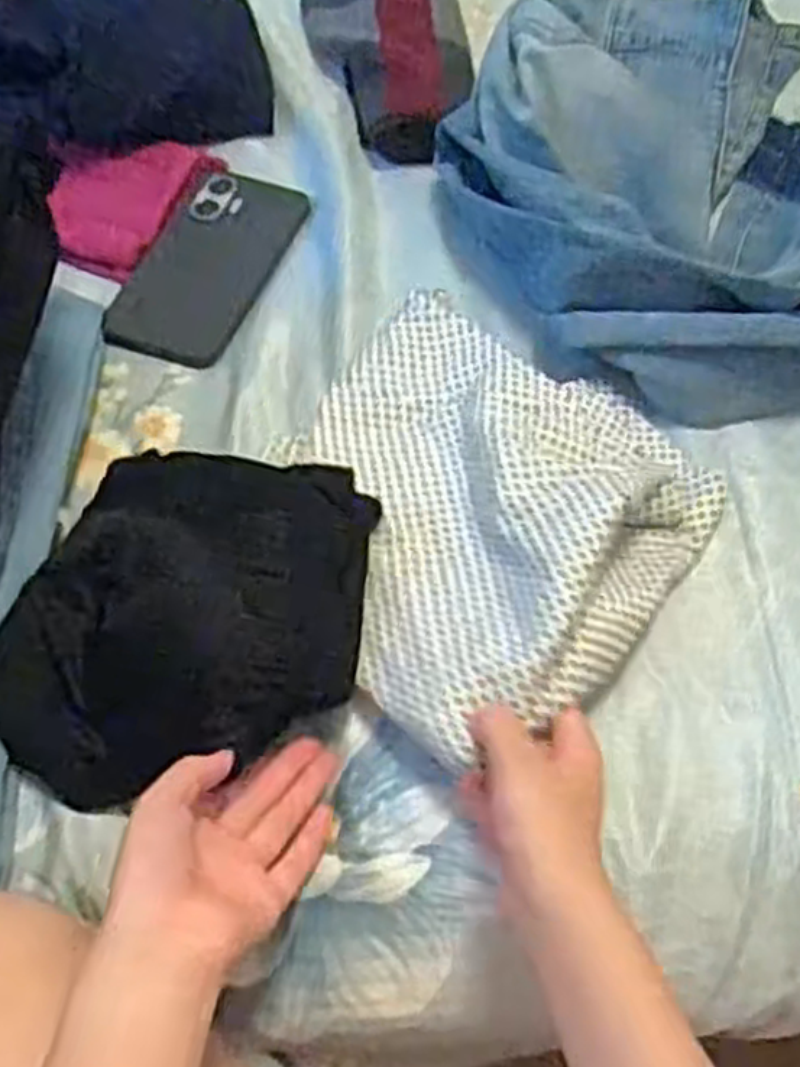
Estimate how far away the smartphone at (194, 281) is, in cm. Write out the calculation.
Edges: (263, 180), (149, 355)
Real span parallel to the image plane ≈ 14.1 cm
Apparent span = sqrt((263 - 149)^2 + (355 - 180)^2) = 209 px
Focal length ≈ 1070 px
Distance = focal length * real span / apparent span = 1070 * 14.1 / 209 = 72.2 cm
